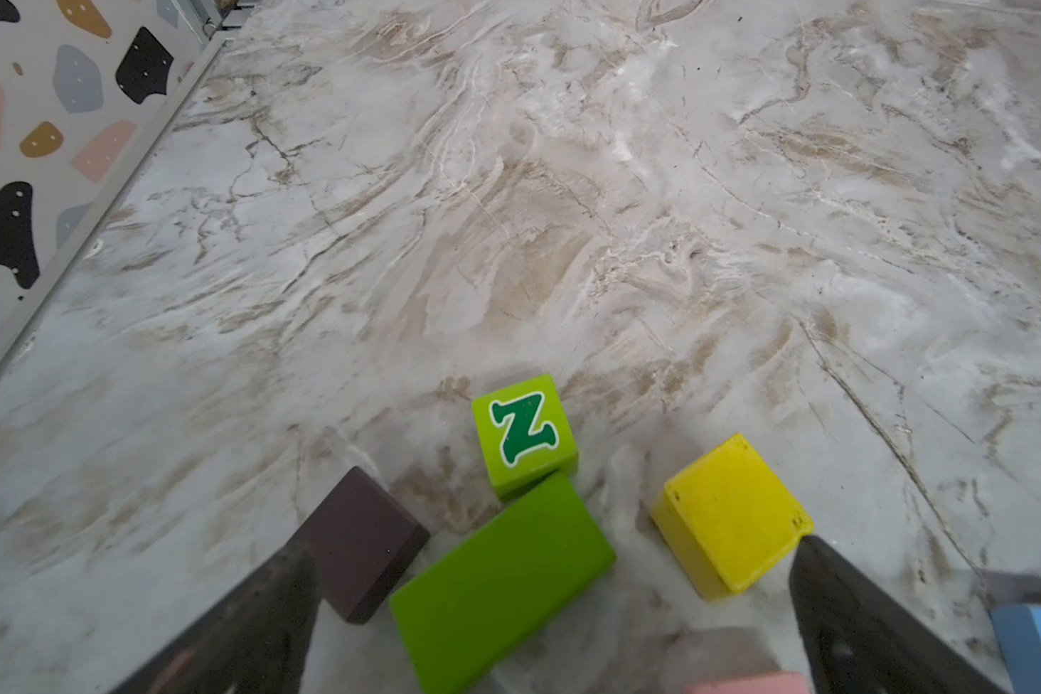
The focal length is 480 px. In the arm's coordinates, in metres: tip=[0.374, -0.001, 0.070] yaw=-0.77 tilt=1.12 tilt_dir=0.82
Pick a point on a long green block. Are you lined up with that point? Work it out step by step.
Long green block: at (503, 589)
Spot straight below the gripper: (560, 598)
Offset right in the image ~ -0.015 m
Offset up in the image ~ 0.002 m
Image right, in the arm's axes = (cos(yaw), sin(yaw)) = (cos(-0.77), sin(-0.77)) = (0.718, -0.696)
Image up, in the arm's axes = (-sin(yaw), cos(yaw)) = (0.696, 0.718)
Move = offset right * image right + offset up * image up = -0.015 * (0.718, -0.696) + 0.002 * (0.696, 0.718) = (-0.009, 0.012) m
Goal = tip + move = (0.374, -0.001) + (-0.009, 0.012) = (0.365, 0.011) m
Length of the move = sqrt((-0.009)**2 + 0.012**2) = 0.015 m
Lined up (within 0.02 m)? 0.015 < 0.02, so yes
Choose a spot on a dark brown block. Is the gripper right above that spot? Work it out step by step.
Dark brown block: at (362, 542)
Spot straight below the gripper: (560, 598)
Offset right in the image ~ -0.057 m
Offset up in the image ~ 0.014 m
Image right, in the arm's axes = (cos(yaw), sin(yaw)) = (cos(-0.77), sin(-0.77)) = (0.718, -0.696)
Image up, in the arm's axes = (-sin(yaw), cos(yaw)) = (0.696, 0.718)
Move = offset right * image right + offset up * image up = -0.057 * (0.718, -0.696) + 0.014 * (0.696, 0.718) = (-0.031, 0.050) m
Goal = tip + move = (0.374, -0.001) + (-0.031, 0.050) = (0.343, 0.049) m
Length of the move = sqrt((-0.031)**2 + 0.050**2) = 0.059 m
Lined up (within 0.02 m)? 0.059 >= 0.02, so no
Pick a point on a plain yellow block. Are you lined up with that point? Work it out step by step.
Plain yellow block: at (729, 516)
Spot straight below the gripper: (560, 598)
Offset right in the image ~ 0.045 m
Offset up in the image ~ 0.016 m
Image right, in the arm's axes = (cos(yaw), sin(yaw)) = (cos(-0.77), sin(-0.77)) = (0.718, -0.696)
Image up, in the arm's axes = (-sin(yaw), cos(yaw)) = (0.696, 0.718)
Move = offset right * image right + offset up * image up = 0.045 * (0.718, -0.696) + 0.016 * (0.696, 0.718) = (0.043, -0.020) m
Goal = tip + move = (0.374, -0.001) + (0.043, -0.020) = (0.417, -0.021) m
Length of the move = sqrt(0.043**2 + (-0.020)**2) = 0.047 m
Lined up (within 0.02 m)? 0.047 >= 0.02, so no
